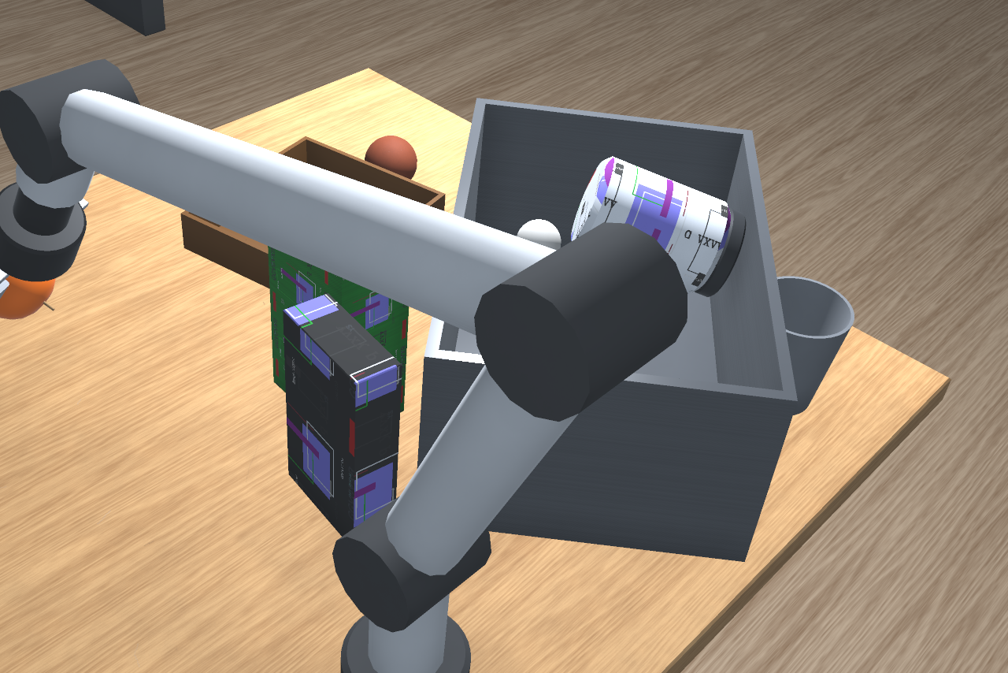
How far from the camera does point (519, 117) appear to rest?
3.688 feet

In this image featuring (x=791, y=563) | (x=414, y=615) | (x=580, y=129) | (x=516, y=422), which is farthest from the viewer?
(x=791, y=563)

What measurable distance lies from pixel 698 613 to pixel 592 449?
0.488ft

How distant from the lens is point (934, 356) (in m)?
2.26

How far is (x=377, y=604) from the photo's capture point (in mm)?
721

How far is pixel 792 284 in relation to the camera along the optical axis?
106.8 cm

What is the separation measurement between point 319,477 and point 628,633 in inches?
10.17

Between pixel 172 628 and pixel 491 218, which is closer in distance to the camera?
pixel 172 628

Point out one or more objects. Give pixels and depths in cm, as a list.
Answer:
- box (340, 412): 83.9 cm
- jar (668, 219): 102.1 cm

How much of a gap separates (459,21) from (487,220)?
213.0 cm

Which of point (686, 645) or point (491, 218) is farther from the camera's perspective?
point (491, 218)

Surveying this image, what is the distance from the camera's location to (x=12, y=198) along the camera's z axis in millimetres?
911

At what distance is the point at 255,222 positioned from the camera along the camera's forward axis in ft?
2.16

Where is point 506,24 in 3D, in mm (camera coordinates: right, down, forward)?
(7, -837, 3215)

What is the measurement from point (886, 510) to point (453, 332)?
1162mm

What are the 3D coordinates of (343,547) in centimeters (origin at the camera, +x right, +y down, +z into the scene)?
(-9.6, 12.6, 71.9)

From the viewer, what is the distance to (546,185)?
1.17 metres

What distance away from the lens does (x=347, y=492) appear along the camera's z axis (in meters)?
0.88
